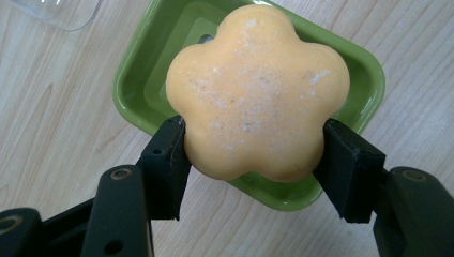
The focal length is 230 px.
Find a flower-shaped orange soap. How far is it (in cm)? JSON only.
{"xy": [257, 86], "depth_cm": 6.6}
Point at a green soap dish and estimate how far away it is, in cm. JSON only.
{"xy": [179, 21], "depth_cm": 13.7}
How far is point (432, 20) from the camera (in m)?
0.14
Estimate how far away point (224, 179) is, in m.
0.08
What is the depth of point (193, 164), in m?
0.08
